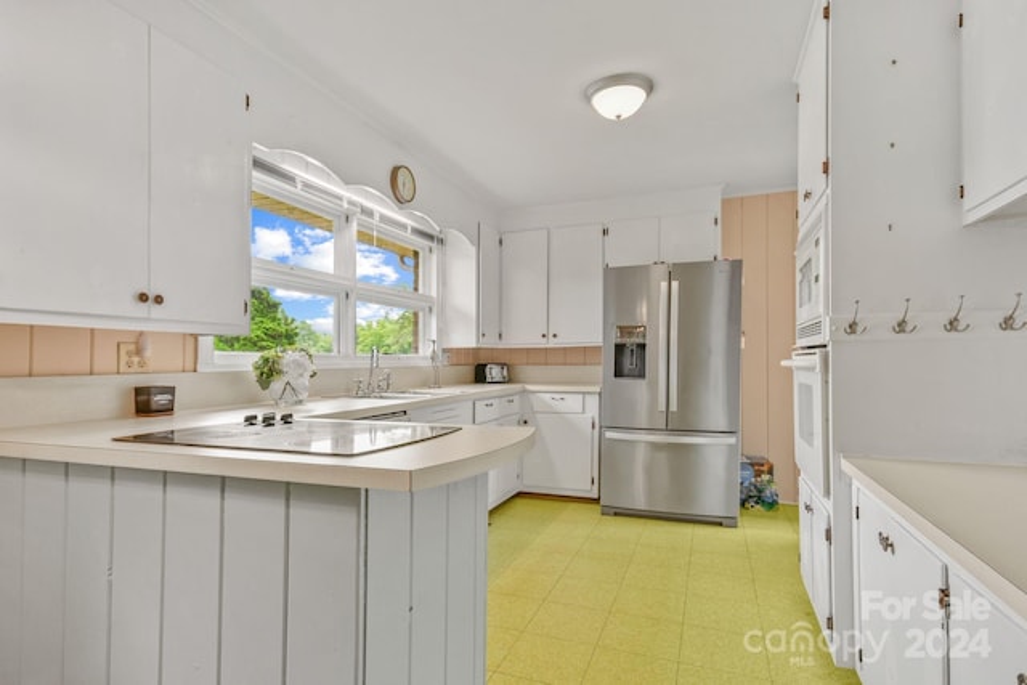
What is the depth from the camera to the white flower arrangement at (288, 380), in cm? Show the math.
Edges: (253, 373), (316, 373)
True span parallel to the image plane: about 28.5 cm
Apparent span = 316 - 253 = 63 px
Focal length: about 500 px
Distance from the camera = focal length * true span / apparent span = 500 * 28.5 / 63 = 226.2 cm
